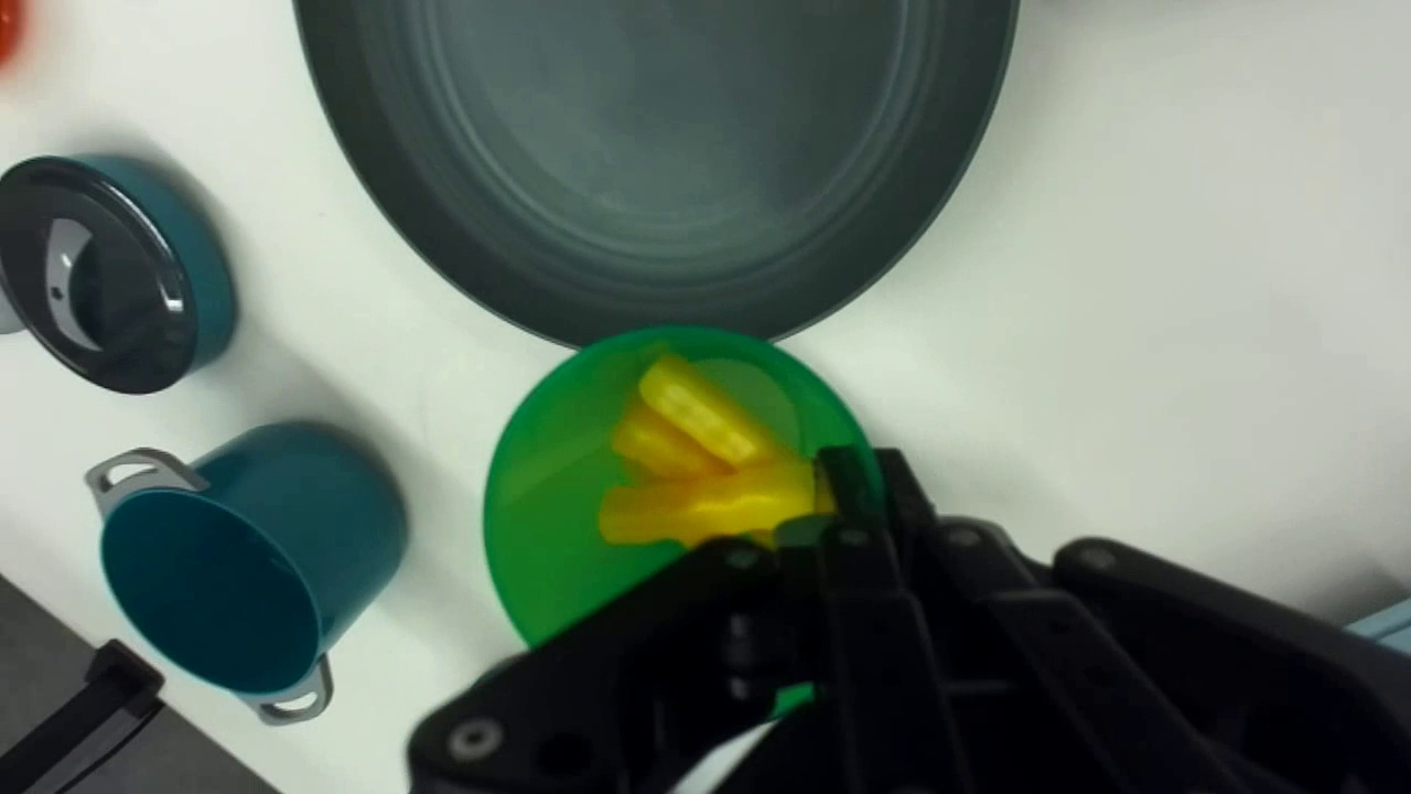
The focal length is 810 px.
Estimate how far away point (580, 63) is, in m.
0.310
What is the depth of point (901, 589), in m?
0.106
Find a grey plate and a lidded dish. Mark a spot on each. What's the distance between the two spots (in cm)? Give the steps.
Grey plate: pixel (684, 133), depth: about 31.2 cm
Lidded dish: pixel (111, 266), depth: about 36.4 cm
Offset in the image plane: about 26.2 cm
Depth offset = 36.4 - 31.2 = 5.2 cm
Total distance = sqrt(offset in the image plane^2 + depth offset^2) = sqrt(26.2^2 + 5.2^2) = 26.7 cm
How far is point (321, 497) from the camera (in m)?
0.374
